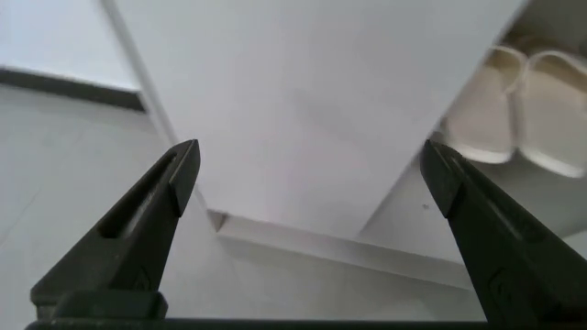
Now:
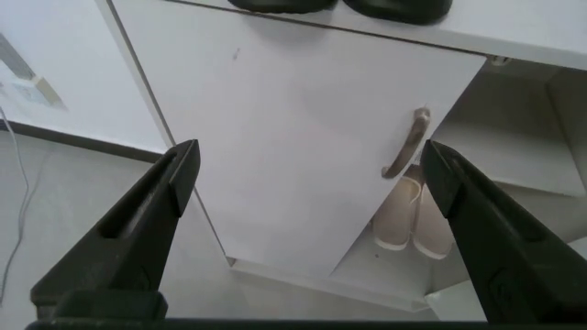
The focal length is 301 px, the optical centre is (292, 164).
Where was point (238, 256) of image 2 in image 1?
[229, 210]
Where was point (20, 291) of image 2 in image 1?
out of view
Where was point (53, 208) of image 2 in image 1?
out of view
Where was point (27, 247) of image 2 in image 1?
out of view
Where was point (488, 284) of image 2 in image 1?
on the gripper
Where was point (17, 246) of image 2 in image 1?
out of view
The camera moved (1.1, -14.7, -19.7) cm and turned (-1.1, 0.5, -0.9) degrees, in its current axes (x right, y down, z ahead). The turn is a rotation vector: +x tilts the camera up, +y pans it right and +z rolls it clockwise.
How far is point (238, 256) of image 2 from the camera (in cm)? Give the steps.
Match in image 1: (229, 210)
Lens distortion: small
Corrected for the turn = (229, 210) rotated by (1.1, -0.5, 0.9) degrees = (226, 203)
Disparity in y = 203 - 256 = -53 px
Pixels from centre = 203 - 164 = 39 px
Depth = (focal length · move down - pixels from centre · move ahead) / disparity = (301 · (-14.7) - 39 · (-19.7)) / (-53) = (-4424.7 - (-768.3)) / (-53) = -3656.4 / (-53) = 69.0 cm
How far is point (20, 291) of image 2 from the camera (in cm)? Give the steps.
Match in image 1: out of view, so can't triangulate
Depth ≈ 71.0 cm
